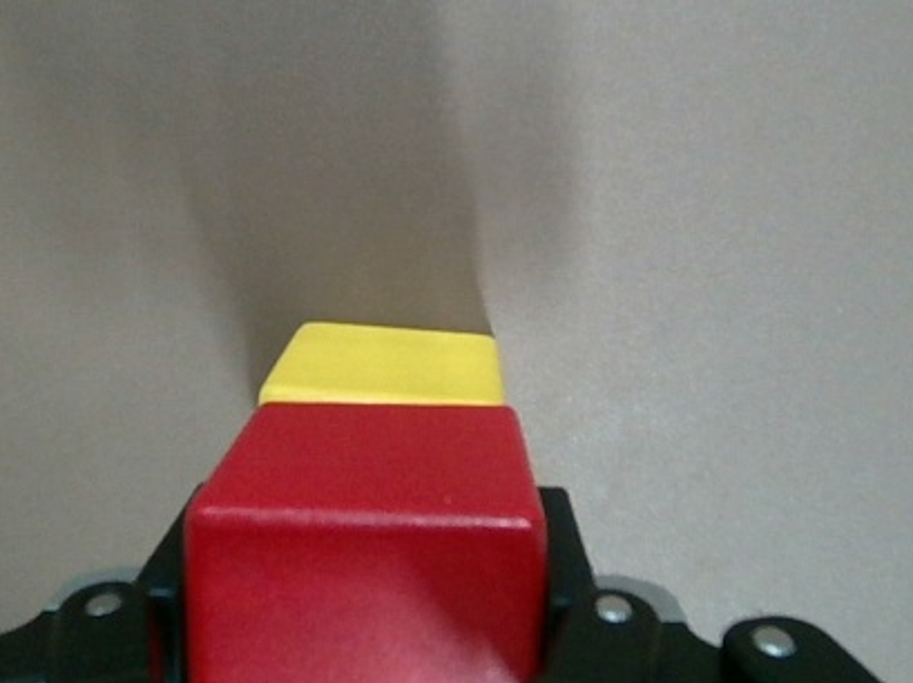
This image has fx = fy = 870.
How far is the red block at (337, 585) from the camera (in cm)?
11.8
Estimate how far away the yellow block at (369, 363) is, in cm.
19.9
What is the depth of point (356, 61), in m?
0.211
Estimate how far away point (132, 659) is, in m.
0.101
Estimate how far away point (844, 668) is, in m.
0.102
